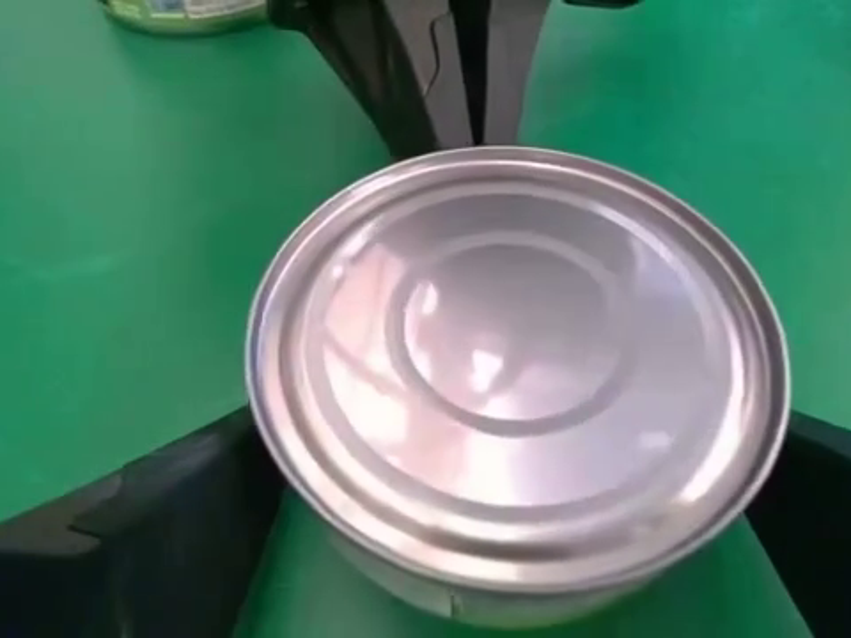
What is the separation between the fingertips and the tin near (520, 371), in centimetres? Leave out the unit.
2.8
